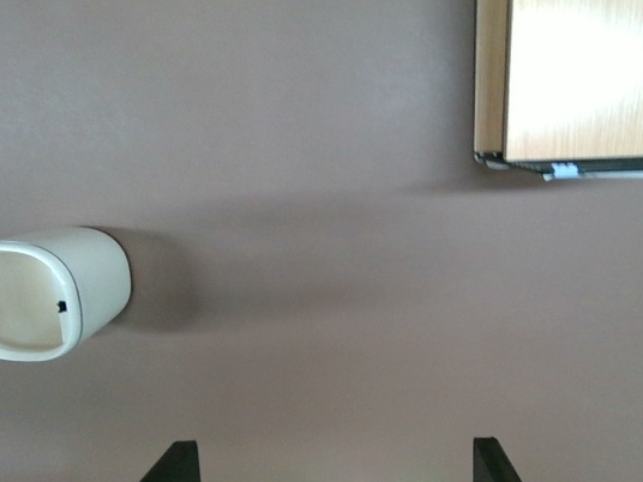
distance camera the box at (x=605, y=76)
Reply in plain English.

39.0 centimetres, roughly.

To center the box at (x=605, y=76) on the gripper's axis, what sideways and vertical motion is required? Reply in plain English.

Adjust 20.9 centimetres to the right and 19.2 centimetres up.

